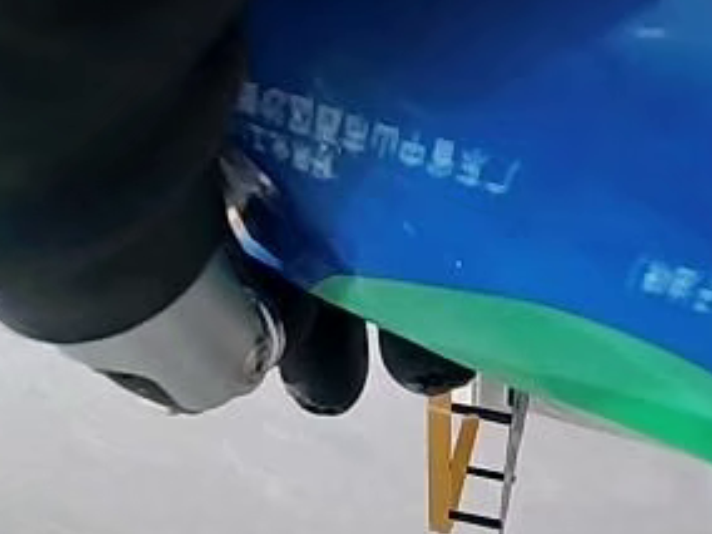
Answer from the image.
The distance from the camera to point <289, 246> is 99 mm.
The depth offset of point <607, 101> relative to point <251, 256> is -26 mm.
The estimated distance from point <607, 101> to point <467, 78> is 14 mm.
